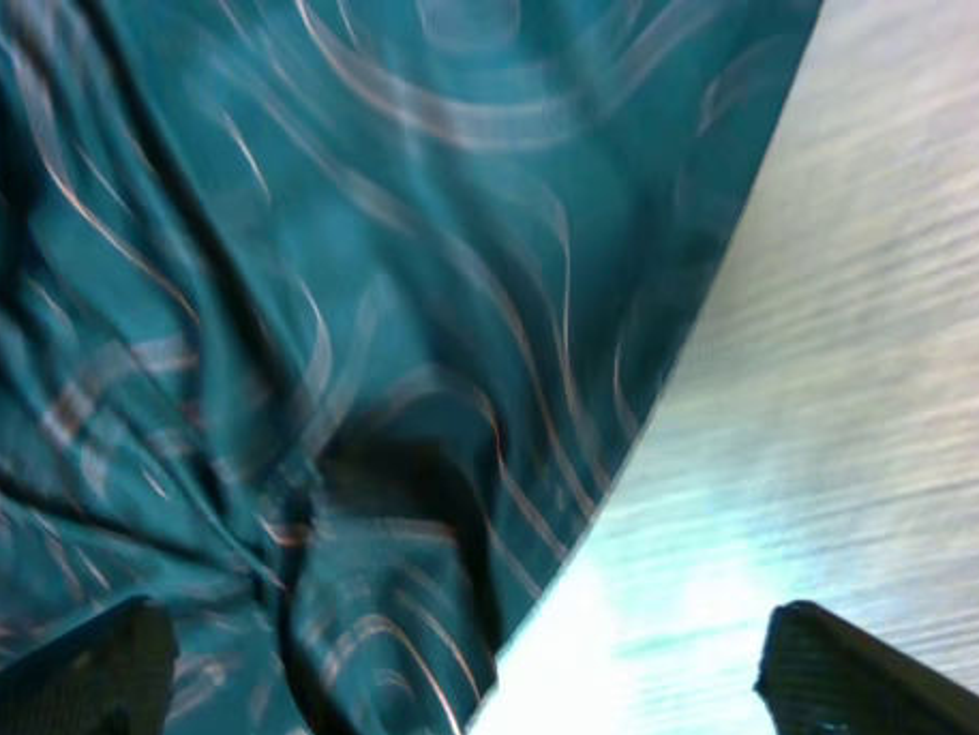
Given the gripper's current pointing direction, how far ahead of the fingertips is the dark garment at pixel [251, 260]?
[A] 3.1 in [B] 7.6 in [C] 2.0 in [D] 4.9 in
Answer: [D]
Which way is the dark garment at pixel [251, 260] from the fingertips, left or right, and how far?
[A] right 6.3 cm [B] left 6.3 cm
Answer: [B]
